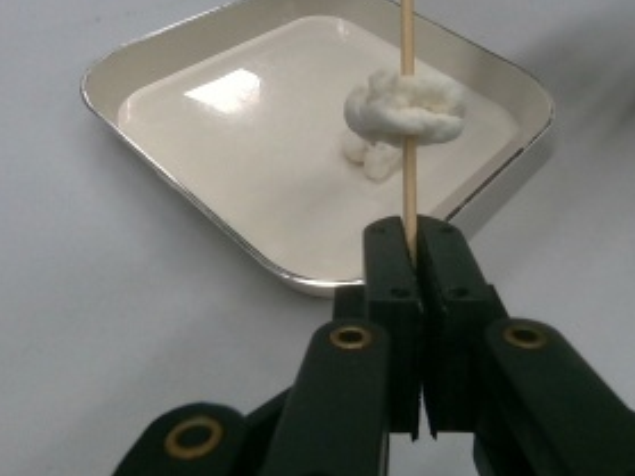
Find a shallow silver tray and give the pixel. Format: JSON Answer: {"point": [237, 137]}
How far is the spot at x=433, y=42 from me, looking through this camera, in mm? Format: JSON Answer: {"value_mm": 232}
